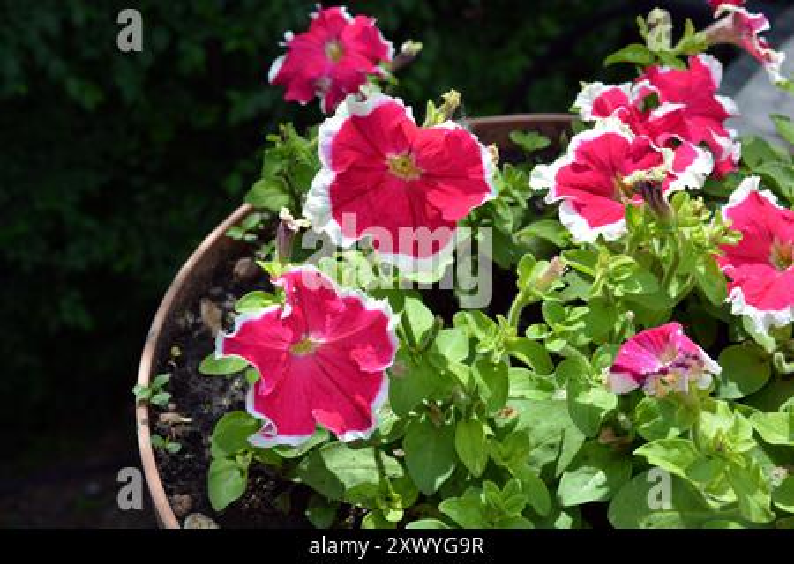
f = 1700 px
Looking at this photo, what's the depth of the terracotta pot at (228, 247) in centimeters? Round it. Answer: 87 cm.
What's the grasp width for the petunia flower at (396, 182) in centimeters? Round it. Answer: 7 cm.
Estimate depth: the petunia flower at (396, 182). Report lengths in centimeters. Round it. Answer: 72 cm.
